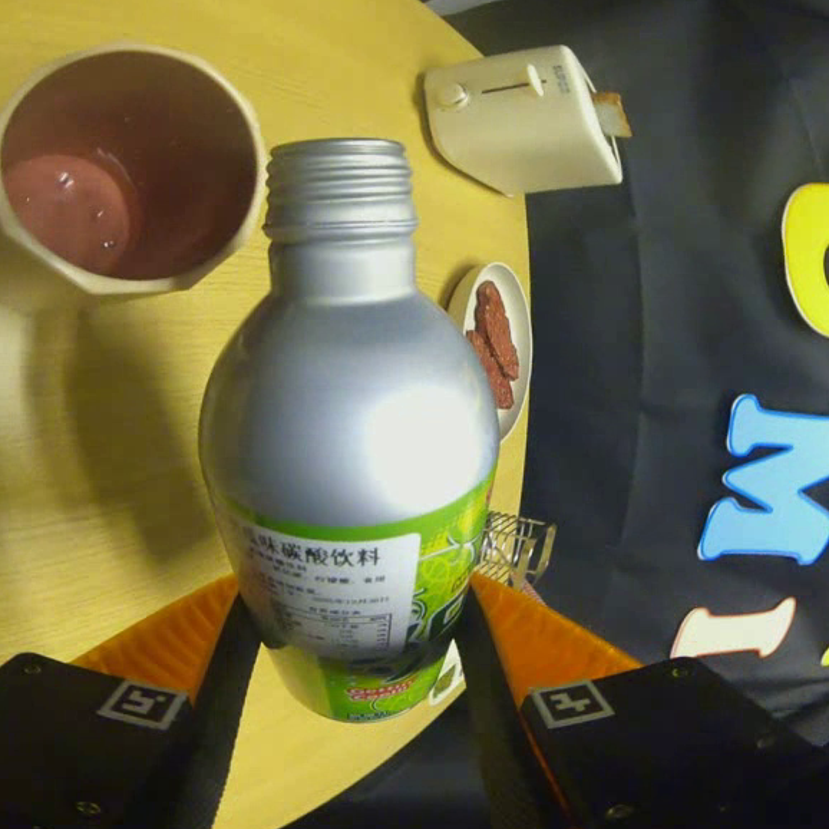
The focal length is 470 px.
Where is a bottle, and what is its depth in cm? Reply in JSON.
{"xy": [347, 435], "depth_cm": 7.5}
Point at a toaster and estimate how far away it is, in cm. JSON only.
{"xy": [525, 119], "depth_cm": 36.0}
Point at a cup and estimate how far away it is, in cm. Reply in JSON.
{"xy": [109, 184], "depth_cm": 18.5}
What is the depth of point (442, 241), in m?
0.453
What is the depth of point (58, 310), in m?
0.190
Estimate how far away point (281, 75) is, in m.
0.279
